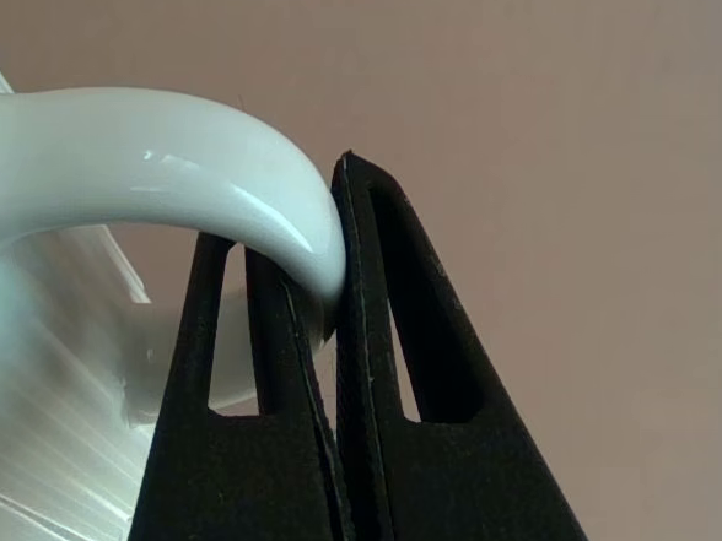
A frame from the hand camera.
Range to the spot at [211, 19], in millimetres? Digits only.
276
Work out how far the spot at [47, 39] is from the camera's viewpoint. (Unit: millimetres) Digits only.
274
What's the spatial distance between the spot at [30, 9] and the spot at [267, 46], in millimetres? Digits only.
88
What's the z-distance of the spot at [34, 23] from the camera, in millimetres? Digits only.
271
How far are the spot at [34, 23] and the spot at [211, 19] from each other, in millimetres? Digits only.
66
Quick sanity check: the spot at [30, 9] more than 200 mm out from the camera? True or false?
True.
What's the depth of the spot at [267, 46] in this frame, in millimetres? Digits only.
285
